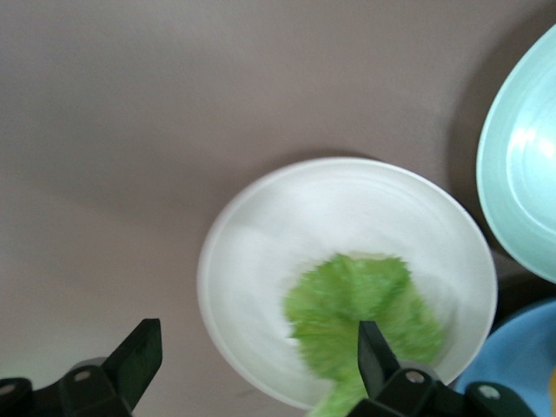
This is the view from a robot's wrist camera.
When listing objects in order starting from the image's left edge, does the crinkled green lettuce seen at (346, 291) come before or after the gripper?
A) after
B) before
=> A
Is the crinkled green lettuce seen at (346, 291) in the direction the gripper goes when it moves right in the camera image?
A) yes
B) no
=> A
